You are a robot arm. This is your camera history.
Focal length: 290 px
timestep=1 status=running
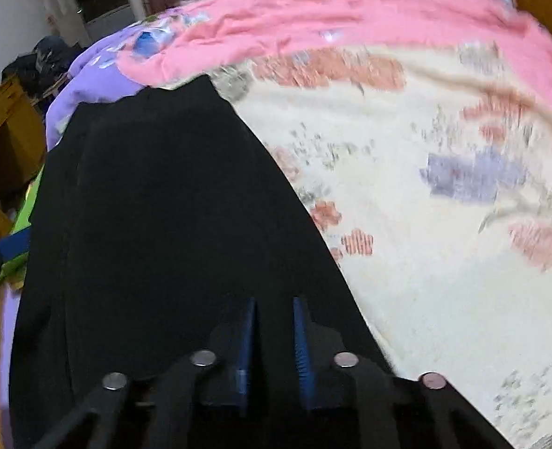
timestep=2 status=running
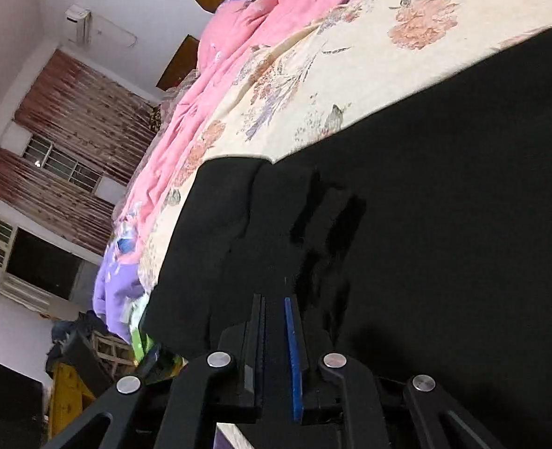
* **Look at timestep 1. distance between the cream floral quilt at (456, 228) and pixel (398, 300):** 8 cm
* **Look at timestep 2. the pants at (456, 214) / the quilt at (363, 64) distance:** 21 cm
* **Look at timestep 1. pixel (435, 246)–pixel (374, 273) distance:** 5 cm
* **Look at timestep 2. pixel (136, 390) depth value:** 6 cm
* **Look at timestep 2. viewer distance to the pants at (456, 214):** 13 cm
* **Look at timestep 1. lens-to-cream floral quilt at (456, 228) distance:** 18 cm
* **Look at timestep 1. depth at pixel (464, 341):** 13 cm
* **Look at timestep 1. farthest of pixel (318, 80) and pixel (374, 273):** pixel (318, 80)
